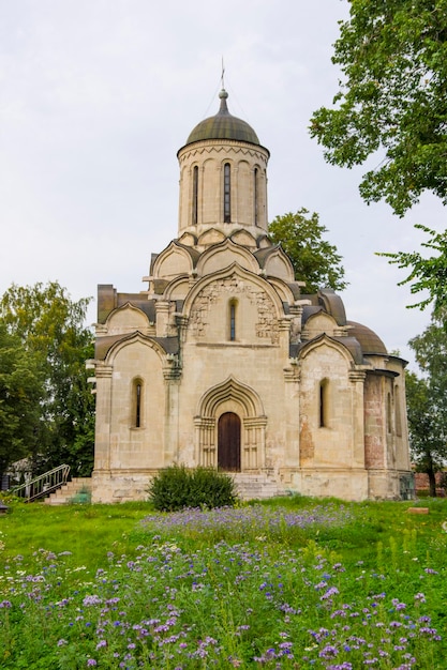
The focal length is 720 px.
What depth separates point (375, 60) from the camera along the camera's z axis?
14211mm

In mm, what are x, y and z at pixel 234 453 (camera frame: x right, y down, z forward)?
(354, 3911, 23906)

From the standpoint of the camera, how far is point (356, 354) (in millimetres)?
23984

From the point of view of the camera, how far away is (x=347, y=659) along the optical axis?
5219 millimetres

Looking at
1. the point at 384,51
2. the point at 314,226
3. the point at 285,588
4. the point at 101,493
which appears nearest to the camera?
the point at 285,588

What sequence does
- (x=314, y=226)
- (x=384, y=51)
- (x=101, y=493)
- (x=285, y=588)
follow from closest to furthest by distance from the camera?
(x=285, y=588), (x=384, y=51), (x=101, y=493), (x=314, y=226)

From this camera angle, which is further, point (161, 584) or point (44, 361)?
point (44, 361)

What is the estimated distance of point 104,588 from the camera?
712 centimetres

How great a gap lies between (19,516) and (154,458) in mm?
5029

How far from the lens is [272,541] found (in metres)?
11.4

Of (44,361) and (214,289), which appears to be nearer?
(214,289)

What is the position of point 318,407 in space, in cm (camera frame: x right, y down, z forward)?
(311, 236, 2359)

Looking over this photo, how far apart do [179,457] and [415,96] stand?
42.8 feet

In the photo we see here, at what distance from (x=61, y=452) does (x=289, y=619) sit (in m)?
30.0

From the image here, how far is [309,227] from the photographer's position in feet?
112

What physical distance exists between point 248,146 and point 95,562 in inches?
813

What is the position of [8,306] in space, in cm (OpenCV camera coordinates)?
(-1167, -154, 3922)

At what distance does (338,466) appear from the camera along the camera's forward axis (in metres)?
23.2

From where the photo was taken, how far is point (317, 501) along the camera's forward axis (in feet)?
68.1

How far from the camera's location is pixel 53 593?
775 centimetres

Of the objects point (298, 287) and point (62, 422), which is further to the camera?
point (62, 422)

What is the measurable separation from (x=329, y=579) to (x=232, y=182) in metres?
22.2

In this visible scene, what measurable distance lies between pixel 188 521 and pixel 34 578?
630 centimetres
